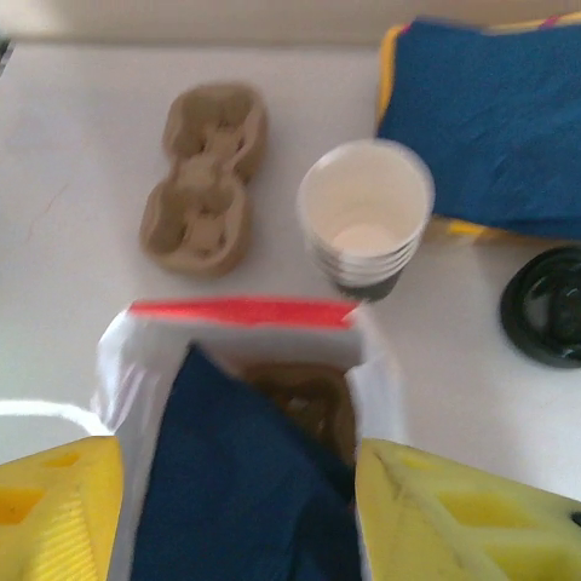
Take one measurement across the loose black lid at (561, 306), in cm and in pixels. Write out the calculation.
Actual span ~ 9.1 cm
Endpoints: (561, 247), (561, 366)
Span in the image = 366 - 247 = 119 px
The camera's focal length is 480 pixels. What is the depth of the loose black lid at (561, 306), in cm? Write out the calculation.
Depth = focal length * actual span / span in the image = 480 * 9.1 / 119 = 36.7 cm
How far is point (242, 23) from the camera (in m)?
0.60
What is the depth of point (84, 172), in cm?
61.5
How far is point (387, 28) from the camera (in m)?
0.55
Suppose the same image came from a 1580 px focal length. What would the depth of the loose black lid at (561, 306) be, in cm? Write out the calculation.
Depth = focal length * actual span / span in the image = 1580 * 9.1 / 119 = 120.8 cm
